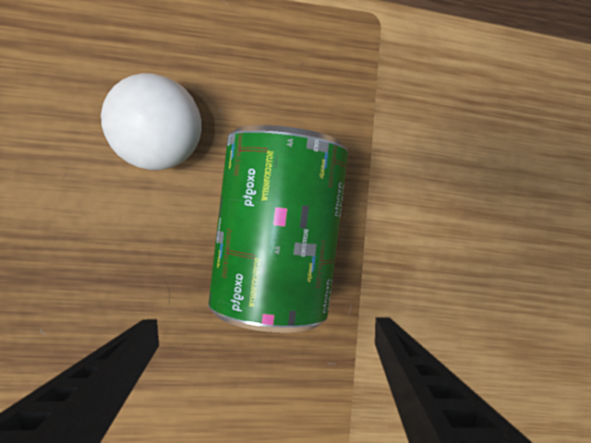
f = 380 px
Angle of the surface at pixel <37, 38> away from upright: 90°
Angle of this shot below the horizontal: 82°
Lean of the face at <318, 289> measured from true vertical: 50°
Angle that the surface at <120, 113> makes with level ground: 23°
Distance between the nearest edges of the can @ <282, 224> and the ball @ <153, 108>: 2 cm
